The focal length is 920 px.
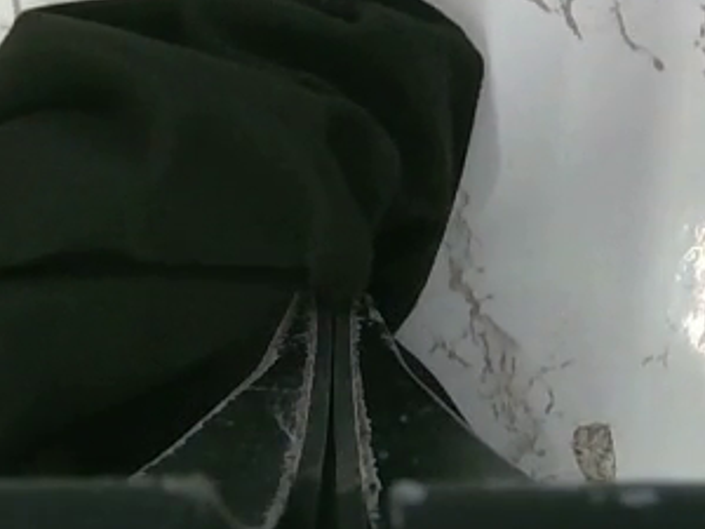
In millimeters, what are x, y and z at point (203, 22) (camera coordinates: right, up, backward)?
(-25, 41, -152)

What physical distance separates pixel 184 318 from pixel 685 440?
0.088 metres

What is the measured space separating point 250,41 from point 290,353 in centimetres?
6.1

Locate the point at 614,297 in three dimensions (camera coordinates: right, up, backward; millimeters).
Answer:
(43, -5, -152)

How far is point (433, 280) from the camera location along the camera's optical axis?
16.0 cm

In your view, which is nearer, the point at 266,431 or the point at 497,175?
the point at 266,431

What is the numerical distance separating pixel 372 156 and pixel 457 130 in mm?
15

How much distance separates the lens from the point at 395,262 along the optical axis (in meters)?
0.157

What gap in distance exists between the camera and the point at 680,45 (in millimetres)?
140

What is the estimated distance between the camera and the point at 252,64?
15.3 centimetres

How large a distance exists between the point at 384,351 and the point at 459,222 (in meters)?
0.044

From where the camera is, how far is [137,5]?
0.514 ft

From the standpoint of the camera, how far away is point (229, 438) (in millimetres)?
91

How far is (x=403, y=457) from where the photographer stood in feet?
0.279

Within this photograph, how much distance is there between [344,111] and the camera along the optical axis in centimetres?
14.8

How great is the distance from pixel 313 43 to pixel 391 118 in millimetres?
18

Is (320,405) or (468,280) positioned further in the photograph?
(468,280)

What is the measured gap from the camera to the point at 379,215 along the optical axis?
0.152m

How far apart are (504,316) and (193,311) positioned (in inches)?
2.13

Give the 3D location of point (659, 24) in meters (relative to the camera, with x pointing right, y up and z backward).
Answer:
(0.048, 0.037, -0.140)
